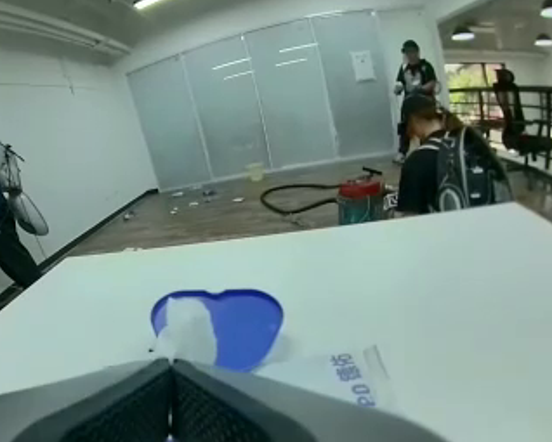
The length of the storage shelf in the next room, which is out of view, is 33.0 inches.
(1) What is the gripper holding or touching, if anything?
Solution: A crumpled white piece of soft material
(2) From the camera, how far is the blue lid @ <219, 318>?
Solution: 0.20m
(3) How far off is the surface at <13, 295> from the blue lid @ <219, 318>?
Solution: 2.64m
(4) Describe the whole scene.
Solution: A gripper reaches over a white table that has a blue heart-like tray, a crumpled white piece of material and a white packet with blue printing on it. Behind the table, a person with a backpack is near a red and teal machine with a black hose, and another person in a dark cap stands further back. Frosted panels line the far wall, and small bits of litter lie on the wood-look floor.
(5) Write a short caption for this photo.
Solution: A gripper works at a white table in a room where people and a vacuum-like machine can be seen in the background.
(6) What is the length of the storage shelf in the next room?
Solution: 33.0 inches
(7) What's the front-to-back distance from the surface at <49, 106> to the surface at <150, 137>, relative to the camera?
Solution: 1.96m
